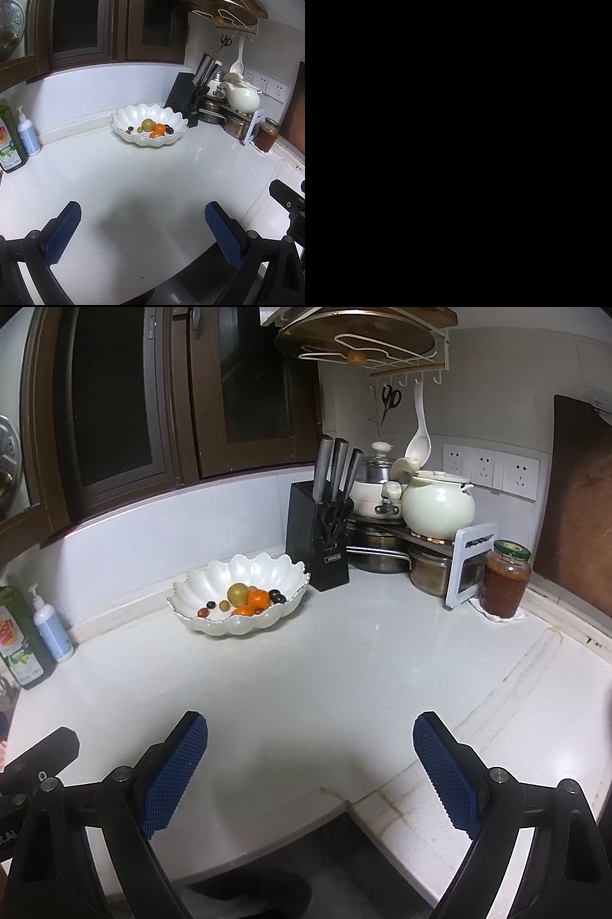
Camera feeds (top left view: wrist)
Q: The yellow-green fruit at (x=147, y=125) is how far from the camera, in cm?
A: I'd say 55.5 cm.
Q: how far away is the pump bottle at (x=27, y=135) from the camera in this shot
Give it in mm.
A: Its depth is about 371 mm.
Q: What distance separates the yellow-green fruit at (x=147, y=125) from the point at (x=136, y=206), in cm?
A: Somewhere around 32.1 cm.
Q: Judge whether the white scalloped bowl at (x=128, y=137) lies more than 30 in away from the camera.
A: no
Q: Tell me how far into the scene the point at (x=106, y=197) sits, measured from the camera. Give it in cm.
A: Around 33.6 cm.
